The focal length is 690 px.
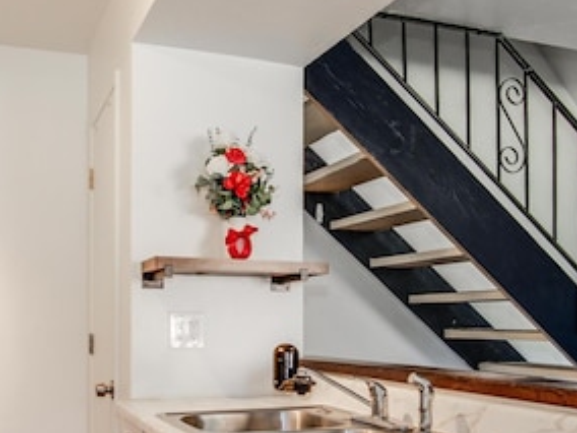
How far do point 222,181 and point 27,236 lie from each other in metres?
1.41

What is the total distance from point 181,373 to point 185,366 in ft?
0.08

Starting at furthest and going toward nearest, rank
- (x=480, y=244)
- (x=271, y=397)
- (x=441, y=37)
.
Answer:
(x=441, y=37) > (x=480, y=244) > (x=271, y=397)

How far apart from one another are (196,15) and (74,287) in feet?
5.30

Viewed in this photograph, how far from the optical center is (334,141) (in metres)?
3.60

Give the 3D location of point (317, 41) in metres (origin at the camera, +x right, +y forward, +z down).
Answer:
(0.09, 2.34, -0.56)

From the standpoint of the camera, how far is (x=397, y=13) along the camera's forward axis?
3027 millimetres

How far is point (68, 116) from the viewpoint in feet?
10.9

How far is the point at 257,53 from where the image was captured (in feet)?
8.03

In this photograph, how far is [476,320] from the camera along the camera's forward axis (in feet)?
11.6

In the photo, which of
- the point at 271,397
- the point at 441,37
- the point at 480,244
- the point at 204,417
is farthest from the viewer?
the point at 441,37

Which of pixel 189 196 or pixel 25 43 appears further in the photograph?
pixel 25 43

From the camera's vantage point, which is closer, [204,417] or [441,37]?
[204,417]

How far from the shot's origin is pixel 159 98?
93.0 inches

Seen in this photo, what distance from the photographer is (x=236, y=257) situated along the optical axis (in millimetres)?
2262

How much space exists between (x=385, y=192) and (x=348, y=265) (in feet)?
1.40

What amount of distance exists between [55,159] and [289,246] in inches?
55.4

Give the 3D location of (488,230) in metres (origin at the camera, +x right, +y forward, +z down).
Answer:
(0.79, 2.80, 0.07)

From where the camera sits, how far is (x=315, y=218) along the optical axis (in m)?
3.42

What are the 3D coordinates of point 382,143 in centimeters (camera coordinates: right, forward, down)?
(34, 262, -26)

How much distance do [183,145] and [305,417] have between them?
1.00 metres

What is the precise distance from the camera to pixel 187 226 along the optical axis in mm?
2358

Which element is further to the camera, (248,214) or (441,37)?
(441,37)
